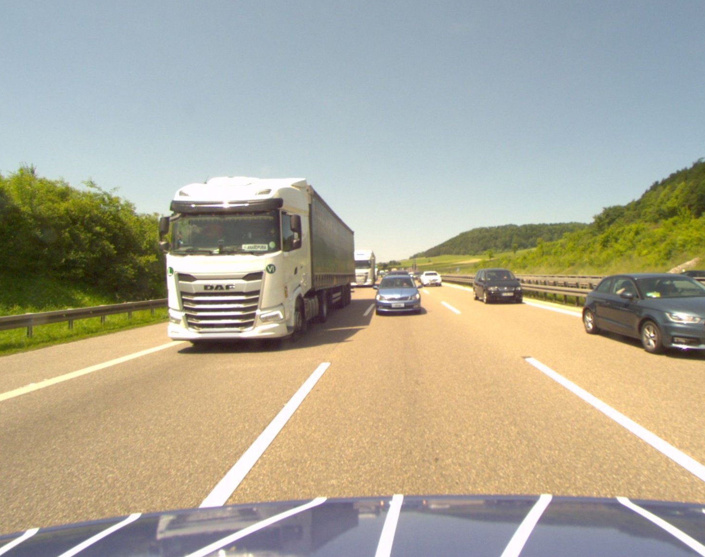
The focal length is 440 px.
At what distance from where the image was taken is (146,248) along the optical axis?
2049 cm

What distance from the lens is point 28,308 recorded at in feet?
50.7

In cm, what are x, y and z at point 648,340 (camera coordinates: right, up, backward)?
(520, -108, -712)

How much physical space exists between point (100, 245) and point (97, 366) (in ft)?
39.6

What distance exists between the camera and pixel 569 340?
9.43 m

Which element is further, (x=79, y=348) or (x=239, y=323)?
(x=79, y=348)

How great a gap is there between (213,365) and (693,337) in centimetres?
831

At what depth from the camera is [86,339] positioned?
12562 millimetres

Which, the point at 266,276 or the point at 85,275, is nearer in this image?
the point at 266,276

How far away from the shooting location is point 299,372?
7671 millimetres

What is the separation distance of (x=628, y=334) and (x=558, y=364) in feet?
5.97

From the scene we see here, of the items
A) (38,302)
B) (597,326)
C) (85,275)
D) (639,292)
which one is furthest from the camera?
(85,275)

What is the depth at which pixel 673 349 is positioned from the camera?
6.89 metres

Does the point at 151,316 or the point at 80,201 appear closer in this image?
the point at 151,316

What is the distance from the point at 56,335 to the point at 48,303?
465cm

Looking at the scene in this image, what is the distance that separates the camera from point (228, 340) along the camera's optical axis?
8957 millimetres

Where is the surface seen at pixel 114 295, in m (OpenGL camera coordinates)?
(-9.97, -0.74, -19.94)

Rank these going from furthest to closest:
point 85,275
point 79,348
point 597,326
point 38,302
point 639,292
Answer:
1. point 85,275
2. point 38,302
3. point 79,348
4. point 639,292
5. point 597,326

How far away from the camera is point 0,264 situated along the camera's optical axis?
16.3 meters

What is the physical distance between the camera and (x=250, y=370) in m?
8.06

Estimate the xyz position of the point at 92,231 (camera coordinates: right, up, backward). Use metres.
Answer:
(-10.57, 1.93, -19.42)

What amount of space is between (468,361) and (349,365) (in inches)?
86.0

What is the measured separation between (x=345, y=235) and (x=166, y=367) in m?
13.1
